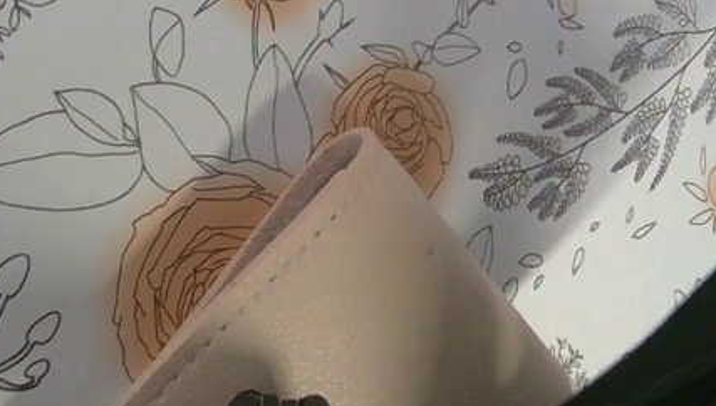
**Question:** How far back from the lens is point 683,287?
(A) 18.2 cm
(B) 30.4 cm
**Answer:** A

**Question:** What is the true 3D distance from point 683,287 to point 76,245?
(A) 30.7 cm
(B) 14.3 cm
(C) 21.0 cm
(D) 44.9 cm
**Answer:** B

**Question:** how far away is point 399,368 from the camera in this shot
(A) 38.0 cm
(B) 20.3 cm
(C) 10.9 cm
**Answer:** C

